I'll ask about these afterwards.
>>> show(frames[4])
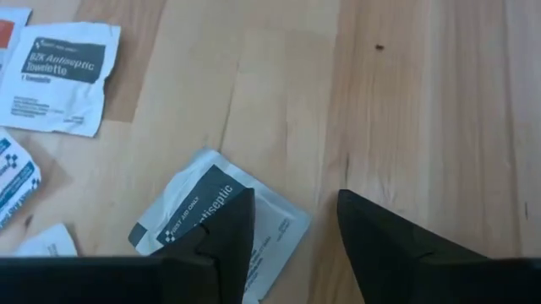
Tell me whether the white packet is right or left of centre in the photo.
Left

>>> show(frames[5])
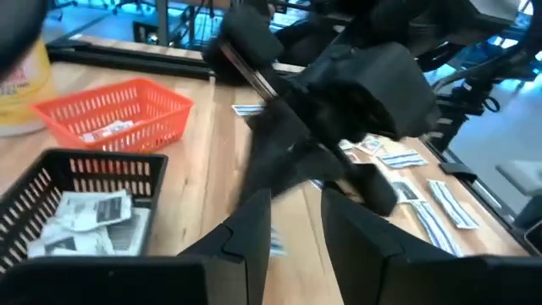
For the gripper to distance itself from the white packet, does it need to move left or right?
Right

